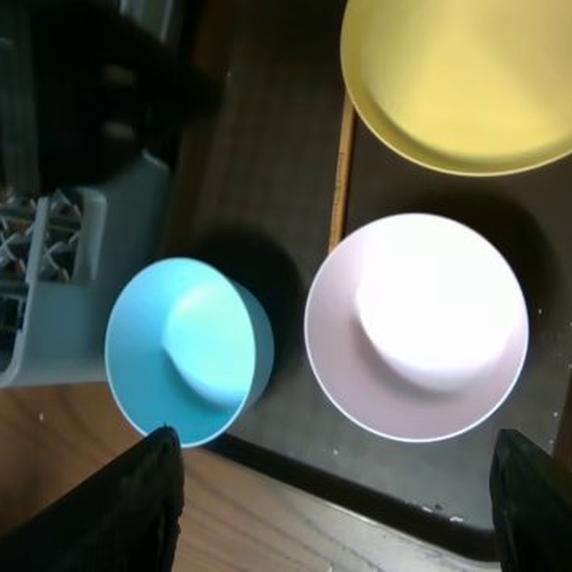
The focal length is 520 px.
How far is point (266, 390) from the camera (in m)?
0.354
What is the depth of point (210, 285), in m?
0.360
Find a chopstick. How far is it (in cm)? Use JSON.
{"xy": [340, 199], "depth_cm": 34.1}
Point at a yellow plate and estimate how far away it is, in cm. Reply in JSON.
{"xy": [491, 81], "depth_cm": 30.6}
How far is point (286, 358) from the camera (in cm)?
35.0
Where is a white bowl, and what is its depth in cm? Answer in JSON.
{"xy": [415, 323], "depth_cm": 30.9}
